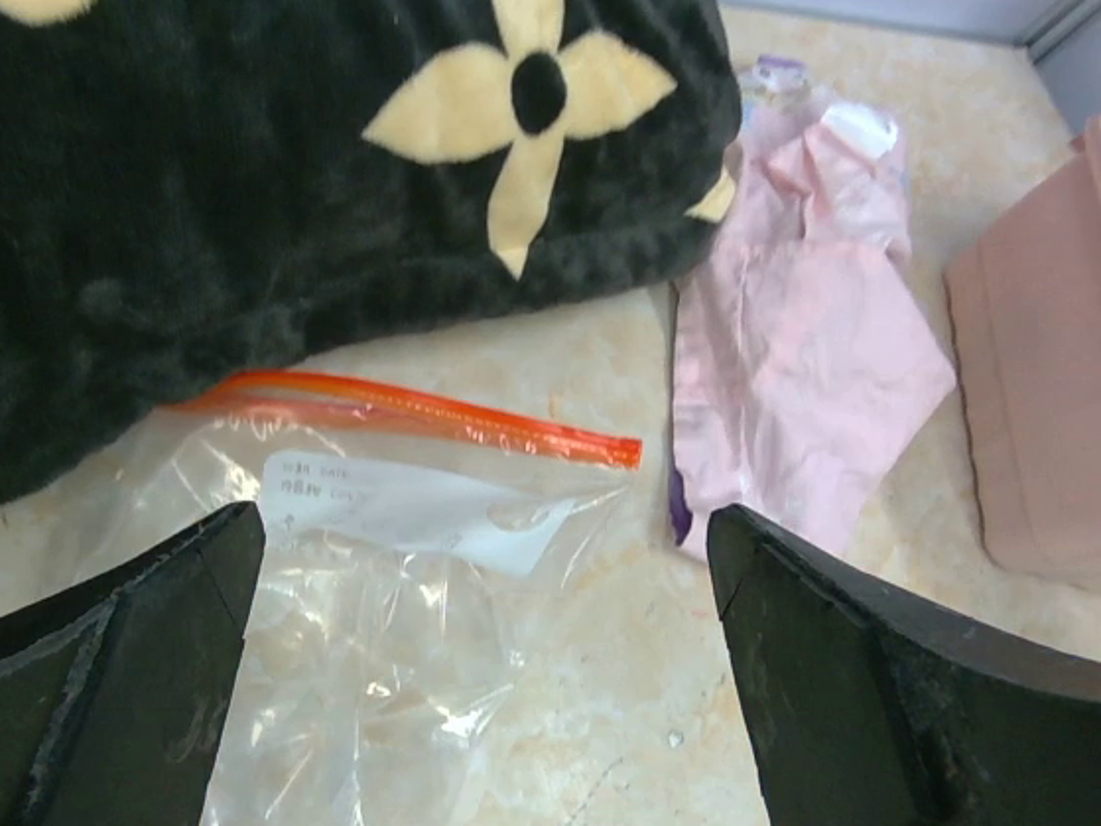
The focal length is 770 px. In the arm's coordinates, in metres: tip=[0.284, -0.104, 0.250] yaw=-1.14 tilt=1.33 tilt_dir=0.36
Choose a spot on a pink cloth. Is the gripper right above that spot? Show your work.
Pink cloth: pixel (814, 369)
Going straight down, the gripper lands at: (342, 680)
Gap right in the picture ≈ 0.249 m
Gap up in the picture ≈ 0.175 m
Picture right, in the arm's axes = (cos(yaw), sin(yaw)) = (cos(-1.14), sin(-1.14)) = (0.418, -0.909)
Picture up, in the arm's axes = (-sin(yaw), cos(yaw)) = (0.909, 0.418)
Move = gap right * picture right + gap up * picture up = 0.249 * (0.418, -0.909) + 0.175 * (0.909, 0.418) = (0.263, -0.153) m
Target = tip + move = (0.284, -0.104) + (0.263, -0.153) = (0.547, -0.257) m
Length of the move = sqrt(0.263^2 + (-0.153)^2) = 0.304 m
Lined up (within 0.02 m)? 0.304 >= 0.02, so no
